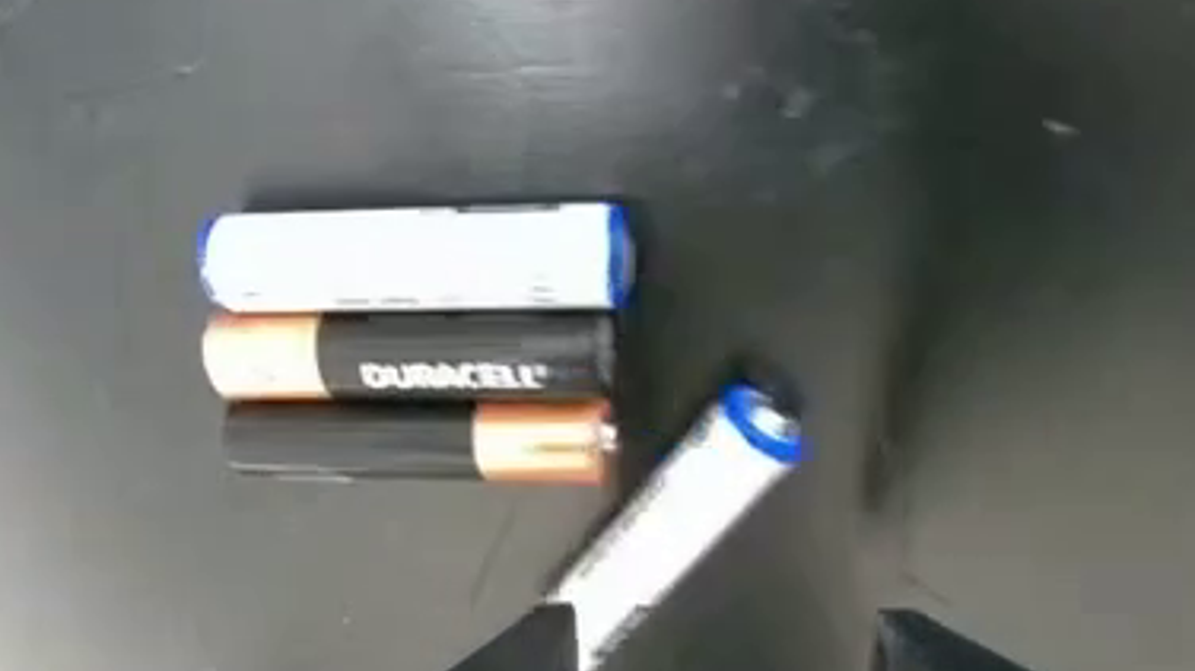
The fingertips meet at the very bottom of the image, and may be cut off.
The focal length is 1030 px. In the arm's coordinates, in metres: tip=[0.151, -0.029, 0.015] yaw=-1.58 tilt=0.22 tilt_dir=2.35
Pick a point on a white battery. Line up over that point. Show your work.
White battery: at (414, 255)
Spot straight below the gripper: (735, 599)
Error right in the image ~ -0.032 m
Error up in the image ~ 0.042 m
Image right, in the arm's axes = (cos(yaw), sin(yaw)) = (cos(-1.58), sin(-1.58)) = (-0.009, -1.000)
Image up, in the arm's axes = (-sin(yaw), cos(yaw)) = (1.000, -0.009)
Move = error right * image right + error up * image up = -0.032 * (-0.009, -1.000) + 0.042 * (1.000, -0.009) = (0.042, 0.032) m
Target = tip + move = (0.151, -0.029) + (0.042, 0.032) = (0.193, 0.003) m
Distance to move = sqrt(0.042**2 + 0.032**2) = 0.053 m
Lined up before the move (within 0.02 m)? 0.053 >= 0.02, so no
